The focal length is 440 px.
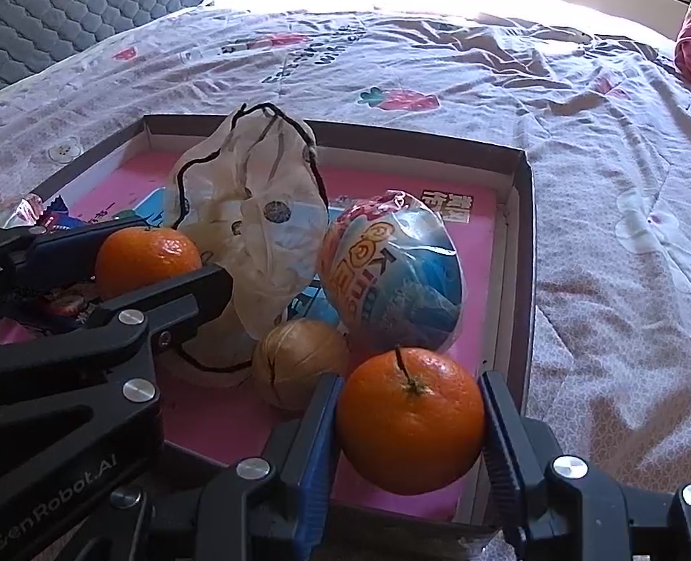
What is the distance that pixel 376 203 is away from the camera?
0.158m

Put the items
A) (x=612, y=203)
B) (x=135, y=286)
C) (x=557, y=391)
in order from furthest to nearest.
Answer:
(x=612, y=203), (x=557, y=391), (x=135, y=286)

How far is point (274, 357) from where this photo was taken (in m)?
0.136

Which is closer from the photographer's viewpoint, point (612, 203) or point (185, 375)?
point (185, 375)

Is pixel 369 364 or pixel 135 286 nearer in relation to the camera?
pixel 369 364

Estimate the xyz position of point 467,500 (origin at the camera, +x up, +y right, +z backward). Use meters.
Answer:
(-0.069, 0.035, -0.120)

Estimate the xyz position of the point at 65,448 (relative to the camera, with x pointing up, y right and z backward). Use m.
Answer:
(-0.029, -0.051, -0.062)

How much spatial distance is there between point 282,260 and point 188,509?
3.62 inches

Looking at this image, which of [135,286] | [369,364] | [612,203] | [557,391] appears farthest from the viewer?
[612,203]

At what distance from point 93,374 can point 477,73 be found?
495mm

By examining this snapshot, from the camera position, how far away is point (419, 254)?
13.8 centimetres

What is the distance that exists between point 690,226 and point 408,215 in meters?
0.239

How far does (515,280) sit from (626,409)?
7.3 centimetres

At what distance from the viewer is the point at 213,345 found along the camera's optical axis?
0.153 m

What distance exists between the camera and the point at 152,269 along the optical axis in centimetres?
13.2

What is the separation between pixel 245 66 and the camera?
18.31 inches

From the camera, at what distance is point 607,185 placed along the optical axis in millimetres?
270

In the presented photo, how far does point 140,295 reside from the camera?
0.373 ft

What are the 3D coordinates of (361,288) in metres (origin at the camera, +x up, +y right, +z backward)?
(-0.003, 0.005, -0.141)

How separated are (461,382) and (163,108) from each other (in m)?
0.410

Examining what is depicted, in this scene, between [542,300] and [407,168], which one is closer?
[542,300]

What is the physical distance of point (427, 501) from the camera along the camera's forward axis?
4.80 inches

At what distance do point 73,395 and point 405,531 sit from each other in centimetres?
8.3
